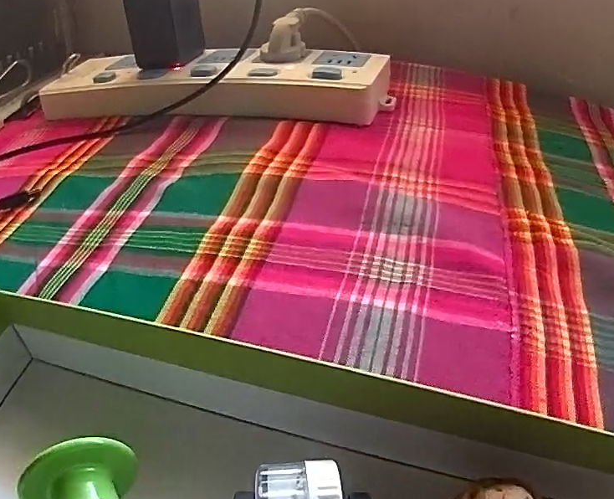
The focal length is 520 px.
Which one's nearer, the black charger seen at (215,85) or the spot at (276,249)?
The spot at (276,249).
Which one's nearer, the spot at (13,478) or the spot at (191,235)?
The spot at (13,478).
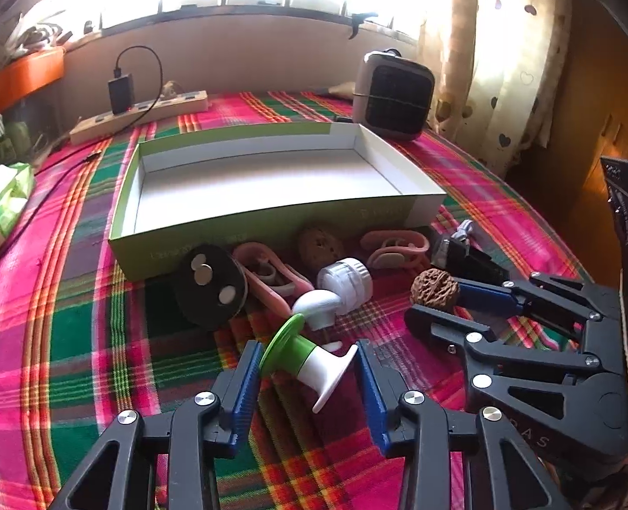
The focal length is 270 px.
Which one's nearer, the spot at (454,292) or the spot at (271,384)?
The spot at (271,384).
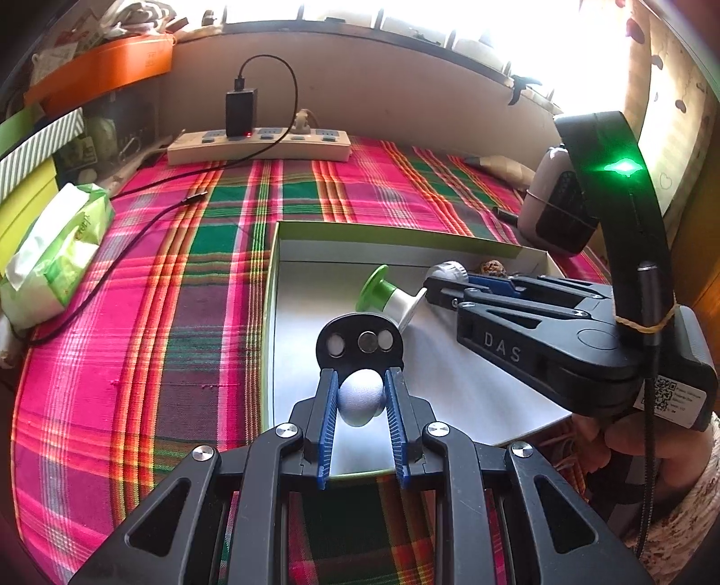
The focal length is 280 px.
Which one's nearer, the pale grey ball seen at (360,398) or the spot at (174,345)?
The pale grey ball seen at (360,398).
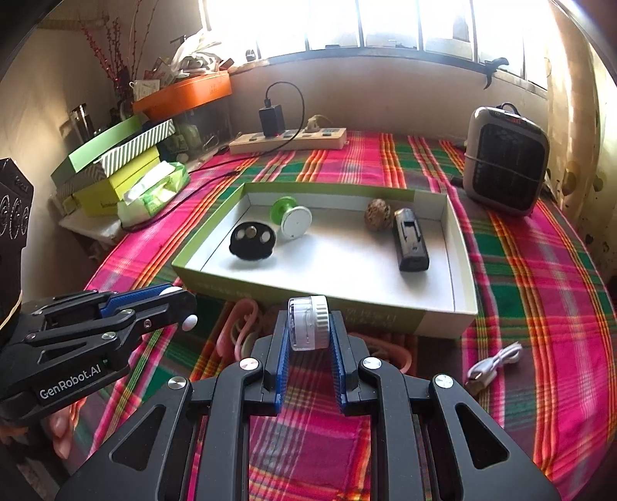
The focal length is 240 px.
Which one's nearer, the spot at (309,107) or the box seen at (461,269)?
The box seen at (461,269).
